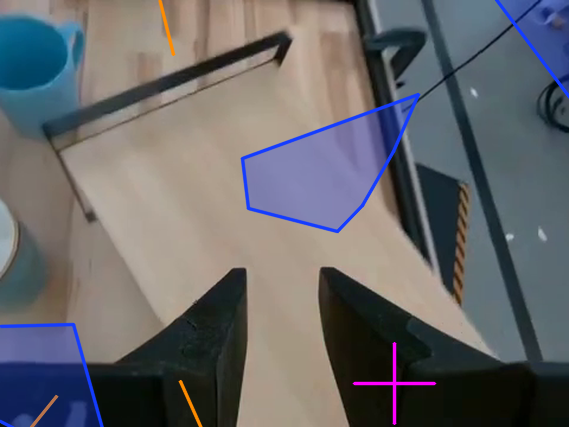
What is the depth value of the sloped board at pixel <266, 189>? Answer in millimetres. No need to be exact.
302 millimetres
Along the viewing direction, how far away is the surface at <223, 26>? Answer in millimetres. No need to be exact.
535 millimetres
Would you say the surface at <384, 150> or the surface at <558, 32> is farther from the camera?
the surface at <558, 32>
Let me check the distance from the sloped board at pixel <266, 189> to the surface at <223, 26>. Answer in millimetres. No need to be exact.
346 millimetres
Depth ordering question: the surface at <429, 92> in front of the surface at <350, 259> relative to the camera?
no
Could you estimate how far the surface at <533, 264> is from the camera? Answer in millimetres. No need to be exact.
1673 millimetres
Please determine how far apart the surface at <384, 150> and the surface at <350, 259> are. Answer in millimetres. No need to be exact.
281 millimetres
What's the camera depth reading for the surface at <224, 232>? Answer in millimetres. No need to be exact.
280 millimetres
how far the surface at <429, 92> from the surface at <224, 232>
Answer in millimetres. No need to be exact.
1813 millimetres
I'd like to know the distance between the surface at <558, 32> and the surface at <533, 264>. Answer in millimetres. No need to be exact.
1524 millimetres
